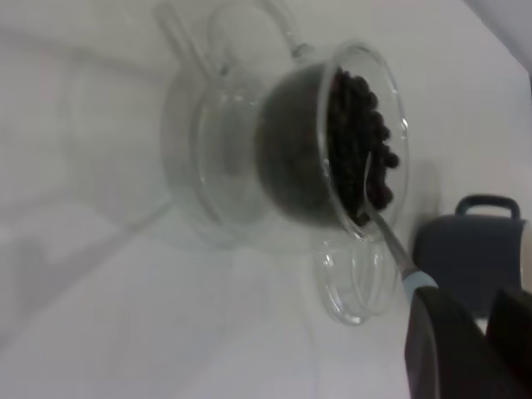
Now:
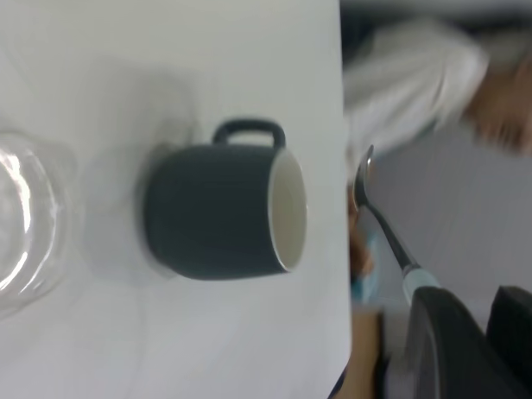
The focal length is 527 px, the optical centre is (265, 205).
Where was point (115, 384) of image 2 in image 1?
[392, 387]
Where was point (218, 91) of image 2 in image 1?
[453, 171]
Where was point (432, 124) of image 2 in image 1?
out of view
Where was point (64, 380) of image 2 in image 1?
[370, 374]
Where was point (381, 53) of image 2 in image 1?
out of view
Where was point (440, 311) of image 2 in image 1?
on the gripper
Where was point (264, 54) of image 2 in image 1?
[483, 138]
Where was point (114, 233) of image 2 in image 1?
[396, 277]
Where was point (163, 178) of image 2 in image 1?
[429, 239]
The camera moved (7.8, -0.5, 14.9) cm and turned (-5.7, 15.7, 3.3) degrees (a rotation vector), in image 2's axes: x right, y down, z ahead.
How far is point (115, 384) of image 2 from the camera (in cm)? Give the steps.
In image 1: (392, 387)
Lens distortion: small
Without the rotation = (392, 387) rotated by (5.7, -15.7, -3.3) degrees = (252, 322)
Disparity in x = 252 − 115 = 137 px
Pixels from centre = 252 − 265 = -13 px
Depth = (focal length × move right − pixels from centre × move ahead) ÷ disparity = (527 × 7.8 − (-13) × 14.9) ÷ 137 = (4110.6 − (-193.7)) ÷ 137 = 4304.3 ÷ 137 = 31.4 cm
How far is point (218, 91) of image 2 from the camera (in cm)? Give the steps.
In image 1: (453, 171)
Lens distortion: small
Without the rotation = (453, 171) rotated by (5.7, -15.7, -3.3) degrees = (299, 115)
Disparity in x = 299 − 218 = 81 px
Pixels from centre = 299 − 265 = 34 px
Depth = (focal length × move right − pixels from centre × move ahead) ÷ disparity = (527 × 7.8 − 34 × 14.9) ÷ 81 = (4110.6 − 506.6) ÷ 81 = 3604 ÷ 81 = 44.5 cm
